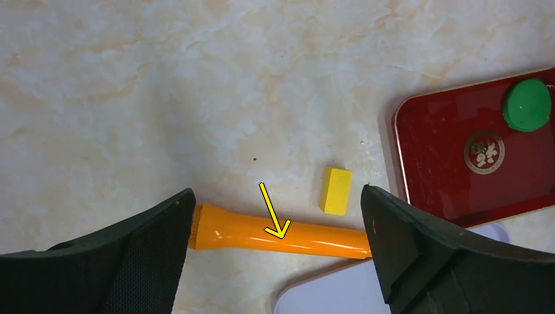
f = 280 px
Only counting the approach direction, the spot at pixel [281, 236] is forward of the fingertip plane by 2 inches.
